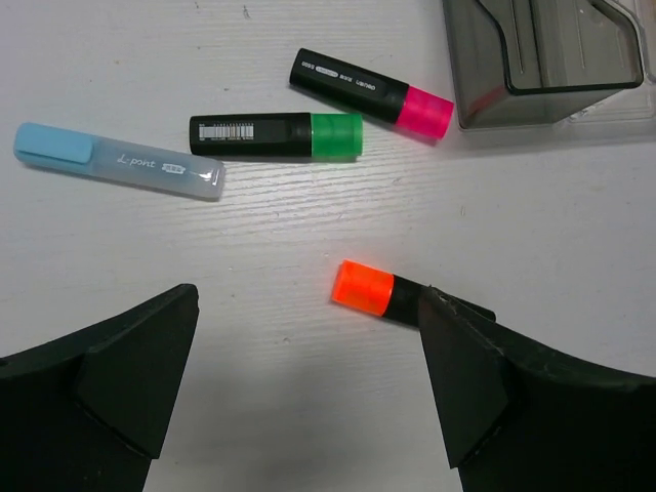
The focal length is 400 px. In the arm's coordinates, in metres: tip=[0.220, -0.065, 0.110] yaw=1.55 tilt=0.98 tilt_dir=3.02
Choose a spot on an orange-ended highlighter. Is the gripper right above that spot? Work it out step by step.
Orange-ended highlighter: at (374, 289)
Where the gripper would land: (288, 291)
Offset right in the image ≈ 0.050 m
Offset up in the image ≈ 0.002 m
Image right, in the arm's axes = (cos(yaw), sin(yaw)) = (cos(1.55), sin(1.55)) = (0.021, 1.000)
Image up, in the arm's axes = (-sin(yaw), cos(yaw)) = (-1.000, 0.021)
Move = offset right * image right + offset up * image up = 0.050 * (0.021, 1.000) + 0.002 * (-1.000, 0.021) = (-0.001, 0.050) m
Target = tip + move = (0.220, -0.065) + (-0.001, 0.050) = (0.219, -0.015) m
Distance to move = sqrt((-0.001)^2 + 0.050^2) = 0.050 m
Lined up (within 0.02 m)? 0.050 >= 0.02, so no
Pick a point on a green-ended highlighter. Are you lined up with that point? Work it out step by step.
Green-ended highlighter: at (277, 135)
Where the gripper would land: (288, 291)
Offset right in the image ≈ -0.009 m
Offset up in the image ≈ 0.093 m
Image right, in the arm's axes = (cos(yaw), sin(yaw)) = (cos(1.55), sin(1.55)) = (0.021, 1.000)
Image up, in the arm's axes = (-sin(yaw), cos(yaw)) = (-1.000, 0.021)
Move = offset right * image right + offset up * image up = -0.009 * (0.021, 1.000) + 0.093 * (-1.000, 0.021) = (-0.093, -0.007) m
Target = tip + move = (0.220, -0.065) + (-0.093, -0.007) = (0.127, -0.072) m
Distance to move = sqrt((-0.093)^2 + (-0.007)^2) = 0.093 m
Lined up (within 0.02 m)? 0.093 >= 0.02, so no
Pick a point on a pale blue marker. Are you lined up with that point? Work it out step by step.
Pale blue marker: at (118, 161)
Where the gripper would land: (288, 291)
Offset right in the image ≈ -0.100 m
Offset up in the image ≈ 0.075 m
Image right, in the arm's axes = (cos(yaw), sin(yaw)) = (cos(1.55), sin(1.55)) = (0.021, 1.000)
Image up, in the arm's axes = (-sin(yaw), cos(yaw)) = (-1.000, 0.021)
Move = offset right * image right + offset up * image up = -0.100 * (0.021, 1.000) + 0.075 * (-1.000, 0.021) = (-0.077, -0.098) m
Target = tip + move = (0.220, -0.065) + (-0.077, -0.098) = (0.143, -0.163) m
Distance to move = sqrt((-0.077)^2 + (-0.098)^2) = 0.125 m
Lined up (within 0.02 m)? 0.125 >= 0.02, so no
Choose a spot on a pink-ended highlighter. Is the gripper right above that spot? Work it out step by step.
Pink-ended highlighter: at (371, 91)
Where the gripper would land: (288, 291)
Offset right in the image ≈ 0.049 m
Offset up in the image ≈ 0.124 m
Image right, in the arm's axes = (cos(yaw), sin(yaw)) = (cos(1.55), sin(1.55)) = (0.021, 1.000)
Image up, in the arm's axes = (-sin(yaw), cos(yaw)) = (-1.000, 0.021)
Move = offset right * image right + offset up * image up = 0.049 * (0.021, 1.000) + 0.124 * (-1.000, 0.021) = (-0.123, 0.052) m
Target = tip + move = (0.220, -0.065) + (-0.123, 0.052) = (0.097, -0.013) m
Distance to move = sqrt((-0.123)^2 + 0.052^2) = 0.134 m
Lined up (within 0.02 m)? 0.134 >= 0.02, so no
